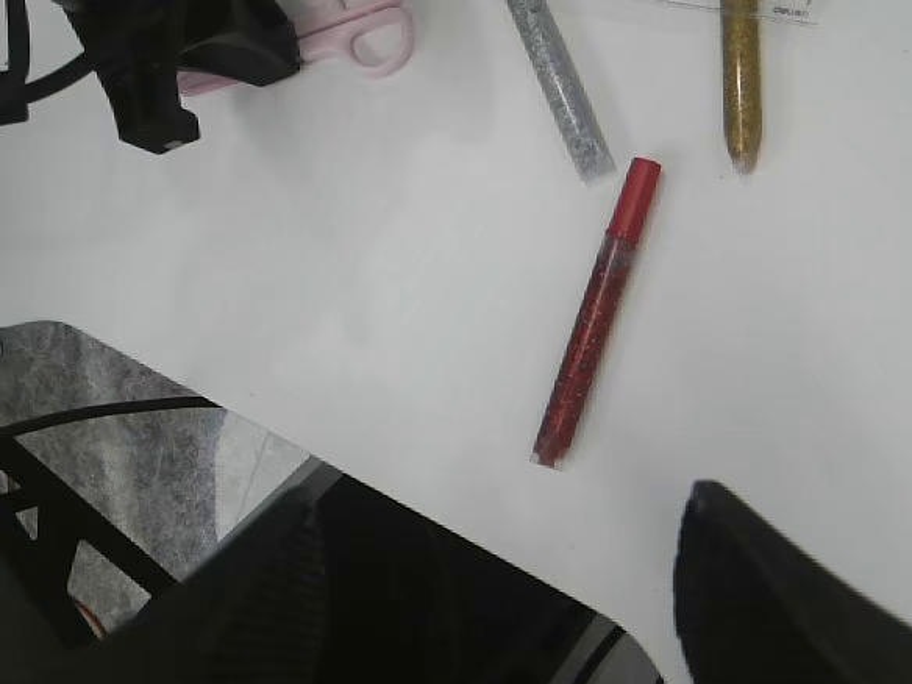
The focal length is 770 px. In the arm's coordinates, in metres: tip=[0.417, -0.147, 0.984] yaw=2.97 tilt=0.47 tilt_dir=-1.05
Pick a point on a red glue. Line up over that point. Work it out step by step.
Red glue: at (598, 313)
Going straight down, the gripper lands at: (636, 372)
Offset right in the image ~ -0.014 m
Offset up in the image ~ 0.025 m
Image right, in the arm's axes = (cos(yaw), sin(yaw)) = (cos(2.97), sin(2.97)) = (-0.985, 0.171)
Image up, in the arm's axes = (-sin(yaw), cos(yaw)) = (-0.171, -0.985)
Move = offset right * image right + offset up * image up = -0.014 * (-0.985, 0.171) + 0.025 * (-0.171, -0.985) = (0.010, -0.027) m
Goal = tip + move = (0.417, -0.147) + (0.010, -0.027) = (0.427, -0.174) m
Distance to move = sqrt(0.010**2 + (-0.027)**2) = 0.029 m
Lined up before the move (within 0.02 m)? 0.029 >= 0.02, so no
